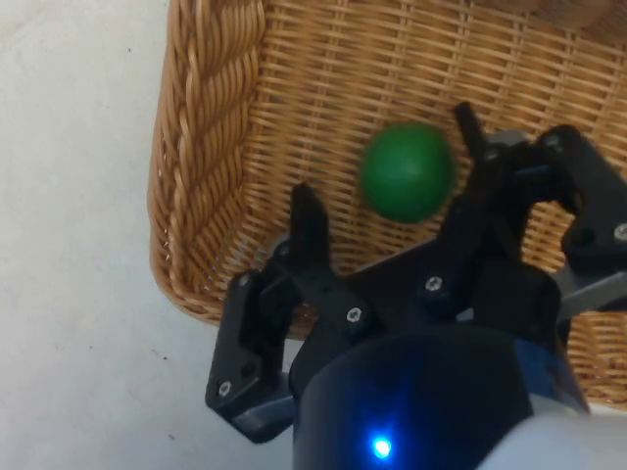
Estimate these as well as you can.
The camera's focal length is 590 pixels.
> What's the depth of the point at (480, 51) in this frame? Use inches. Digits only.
10.7
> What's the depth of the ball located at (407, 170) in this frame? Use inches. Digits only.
10.1
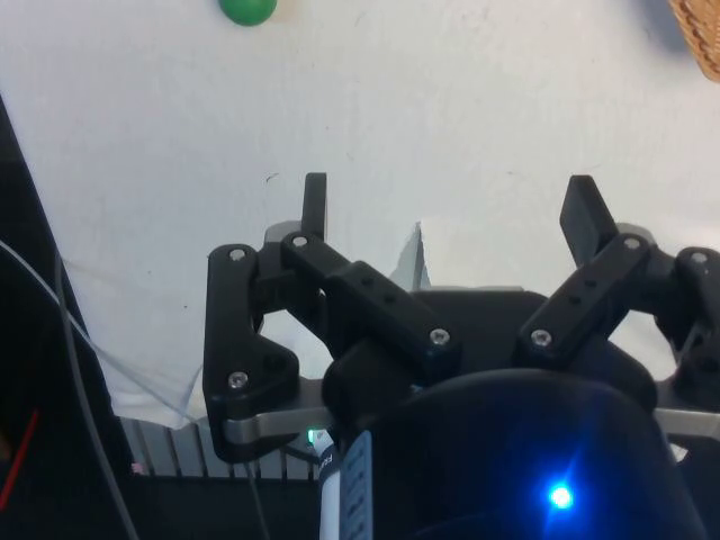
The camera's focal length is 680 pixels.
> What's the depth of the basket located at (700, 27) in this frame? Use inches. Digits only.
19.3
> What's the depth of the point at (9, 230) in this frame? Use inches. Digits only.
33.8
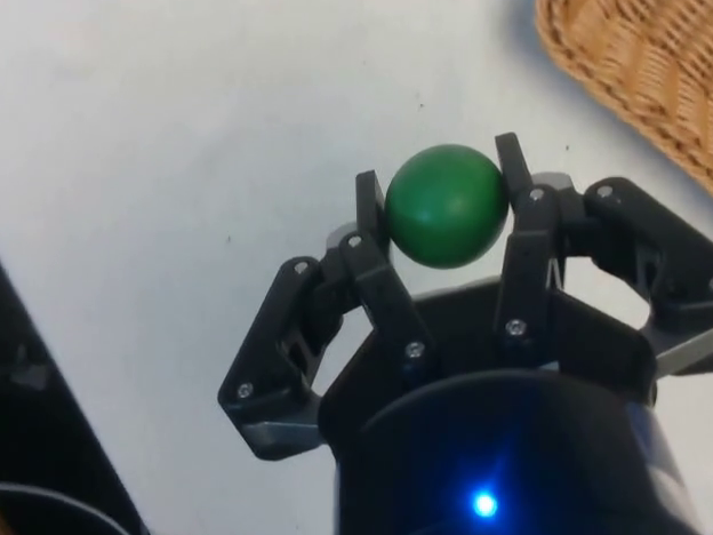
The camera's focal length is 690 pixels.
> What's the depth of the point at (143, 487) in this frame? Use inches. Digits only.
26.3
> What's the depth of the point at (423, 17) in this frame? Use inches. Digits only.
16.1
